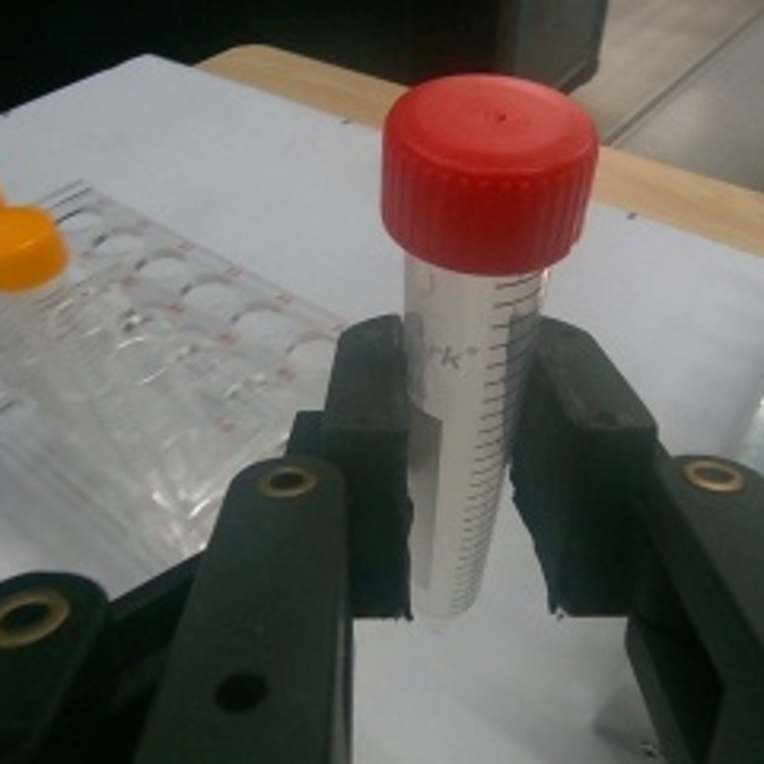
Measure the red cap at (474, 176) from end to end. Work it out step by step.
Real size: about 2.0 cm
Edges: (383, 176), (590, 176)
Size in the image = 590 - 383 = 207 px
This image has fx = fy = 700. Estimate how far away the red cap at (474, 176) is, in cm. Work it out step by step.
Depth = focal length * real size / size in the image = 700 * 2.0 / 207 = 6.8 cm
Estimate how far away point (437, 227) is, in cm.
6.5
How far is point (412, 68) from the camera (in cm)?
141.1
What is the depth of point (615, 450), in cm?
7.6
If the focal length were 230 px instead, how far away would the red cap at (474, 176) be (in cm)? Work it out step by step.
Depth = focal length * real size / size in the image = 230 * 2.0 / 207 = 2.2 cm
